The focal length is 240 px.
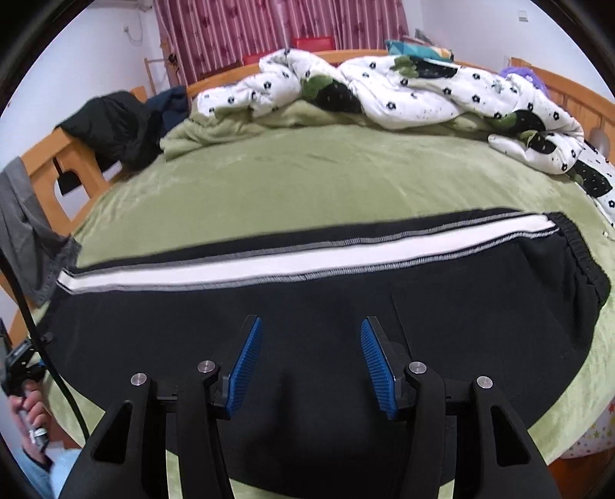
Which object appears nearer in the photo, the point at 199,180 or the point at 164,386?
the point at 164,386

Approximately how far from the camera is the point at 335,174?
1.339ft

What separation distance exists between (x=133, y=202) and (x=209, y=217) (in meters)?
0.393

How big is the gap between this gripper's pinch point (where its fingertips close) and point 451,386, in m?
0.081

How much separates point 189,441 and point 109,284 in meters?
0.376

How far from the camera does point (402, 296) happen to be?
0.207m

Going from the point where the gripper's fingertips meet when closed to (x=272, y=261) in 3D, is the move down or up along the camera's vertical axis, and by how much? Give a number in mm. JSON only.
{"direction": "up", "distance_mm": 36}

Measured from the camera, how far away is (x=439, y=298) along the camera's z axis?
0.198 metres

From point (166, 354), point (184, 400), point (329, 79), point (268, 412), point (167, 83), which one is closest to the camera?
point (184, 400)

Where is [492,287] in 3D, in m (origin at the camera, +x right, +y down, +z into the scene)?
(0.184, 0.028, 0.189)

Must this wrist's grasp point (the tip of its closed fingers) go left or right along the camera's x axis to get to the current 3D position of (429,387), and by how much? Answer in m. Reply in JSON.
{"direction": "right", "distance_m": 0.037}

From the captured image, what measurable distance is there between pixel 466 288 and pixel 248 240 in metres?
0.250

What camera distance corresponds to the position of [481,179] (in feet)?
1.172

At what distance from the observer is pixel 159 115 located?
0.741 meters

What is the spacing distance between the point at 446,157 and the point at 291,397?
0.524 meters

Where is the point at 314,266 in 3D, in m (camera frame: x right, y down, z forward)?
(0.002, 0.006, 0.240)

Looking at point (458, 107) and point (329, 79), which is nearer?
point (458, 107)

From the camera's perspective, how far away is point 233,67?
1593 mm

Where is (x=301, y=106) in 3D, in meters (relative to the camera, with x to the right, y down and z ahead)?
(-0.034, -0.468, 0.610)

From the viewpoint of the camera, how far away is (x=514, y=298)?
172mm

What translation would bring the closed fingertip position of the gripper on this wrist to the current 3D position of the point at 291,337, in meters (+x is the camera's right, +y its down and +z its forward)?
(-0.019, 0.028, 0.061)

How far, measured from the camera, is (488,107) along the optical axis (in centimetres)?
41.3

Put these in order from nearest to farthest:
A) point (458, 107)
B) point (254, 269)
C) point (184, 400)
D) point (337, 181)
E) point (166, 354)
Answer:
1. point (184, 400)
2. point (166, 354)
3. point (254, 269)
4. point (337, 181)
5. point (458, 107)

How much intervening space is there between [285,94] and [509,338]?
0.762 meters

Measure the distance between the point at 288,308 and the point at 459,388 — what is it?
16.7cm

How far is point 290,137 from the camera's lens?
0.593 metres

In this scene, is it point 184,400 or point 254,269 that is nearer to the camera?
point 184,400
